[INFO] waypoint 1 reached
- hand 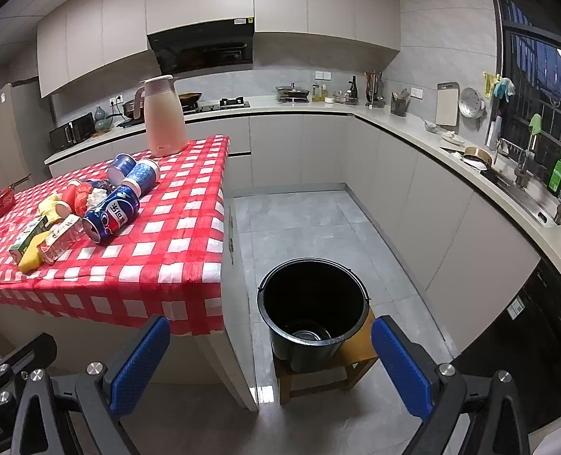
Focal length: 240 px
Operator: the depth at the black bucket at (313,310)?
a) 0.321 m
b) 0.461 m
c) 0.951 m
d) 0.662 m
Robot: d)
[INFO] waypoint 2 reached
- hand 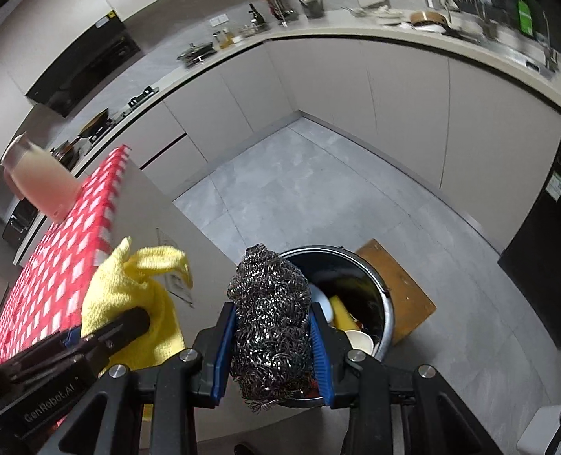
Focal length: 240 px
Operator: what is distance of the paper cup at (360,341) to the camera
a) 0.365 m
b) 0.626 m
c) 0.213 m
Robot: a)
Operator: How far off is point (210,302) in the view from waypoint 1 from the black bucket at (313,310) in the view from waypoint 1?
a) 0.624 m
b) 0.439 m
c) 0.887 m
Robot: b)
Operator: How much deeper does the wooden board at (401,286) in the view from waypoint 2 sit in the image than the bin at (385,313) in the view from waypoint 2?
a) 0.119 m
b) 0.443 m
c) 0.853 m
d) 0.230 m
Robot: d)
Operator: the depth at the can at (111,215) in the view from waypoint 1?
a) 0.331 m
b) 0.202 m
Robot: a)
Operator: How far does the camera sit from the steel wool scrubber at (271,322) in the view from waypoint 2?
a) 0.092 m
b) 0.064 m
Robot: a)
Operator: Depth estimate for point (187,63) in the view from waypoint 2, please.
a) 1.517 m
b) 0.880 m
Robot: a)
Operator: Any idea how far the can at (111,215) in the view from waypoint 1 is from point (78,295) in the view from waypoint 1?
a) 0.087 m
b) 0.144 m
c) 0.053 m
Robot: b)
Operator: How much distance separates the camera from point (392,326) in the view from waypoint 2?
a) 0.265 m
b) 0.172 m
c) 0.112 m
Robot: a)
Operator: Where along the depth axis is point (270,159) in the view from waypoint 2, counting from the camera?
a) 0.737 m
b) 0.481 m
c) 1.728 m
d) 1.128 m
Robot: c)
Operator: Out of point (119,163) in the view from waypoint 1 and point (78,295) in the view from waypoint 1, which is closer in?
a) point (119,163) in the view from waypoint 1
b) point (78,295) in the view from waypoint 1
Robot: b)
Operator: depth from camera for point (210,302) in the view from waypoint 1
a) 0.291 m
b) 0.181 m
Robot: a)
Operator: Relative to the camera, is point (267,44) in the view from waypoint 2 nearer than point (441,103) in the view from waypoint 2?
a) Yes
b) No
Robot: b)
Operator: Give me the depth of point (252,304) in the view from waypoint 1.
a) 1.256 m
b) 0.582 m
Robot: a)
